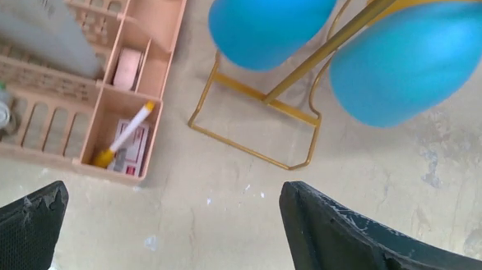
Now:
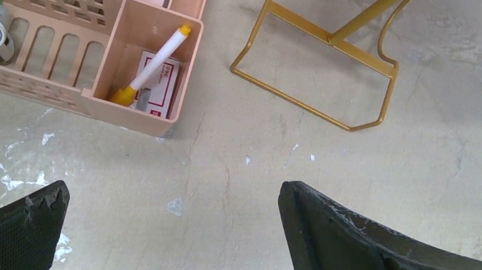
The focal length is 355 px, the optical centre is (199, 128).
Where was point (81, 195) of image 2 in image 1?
[73, 239]
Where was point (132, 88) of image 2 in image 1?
[112, 150]
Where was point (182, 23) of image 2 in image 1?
[147, 101]
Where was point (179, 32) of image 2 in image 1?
[145, 107]
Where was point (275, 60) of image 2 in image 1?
[228, 117]
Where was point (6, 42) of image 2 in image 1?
[10, 120]
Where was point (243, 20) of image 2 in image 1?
[198, 86]
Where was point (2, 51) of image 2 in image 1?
[6, 127]
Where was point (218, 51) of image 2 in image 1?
[180, 113]
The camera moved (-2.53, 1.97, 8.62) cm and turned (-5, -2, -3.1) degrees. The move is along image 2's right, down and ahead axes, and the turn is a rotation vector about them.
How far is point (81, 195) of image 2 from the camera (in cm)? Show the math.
Same point in image 1: (73, 239)
Lens distortion: small
Without the rotation = (73, 239) rotated by (5, 2, 3.1) degrees = (85, 198)
Shift in x = 85 − 81 = 4 px, too small to triangulate
Depth by eye ≈ 31.7 cm
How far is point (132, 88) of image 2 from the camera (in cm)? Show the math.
Same point in image 1: (112, 150)
Lens distortion: small
Without the rotation = (112, 150) rotated by (5, 2, 3.1) degrees = (125, 115)
Shift in y = 115 − 88 = 27 px
Pixels from centre = 115 − 128 = -13 px
Depth = (focal length × move down − pixels from centre × move ahead) ÷ shift = (355 × 1.97 − (-13) × 8.62) ÷ 27 = (699.35 − (-112.06)) ÷ 27 = 811.41 ÷ 27 = 30.1 cm
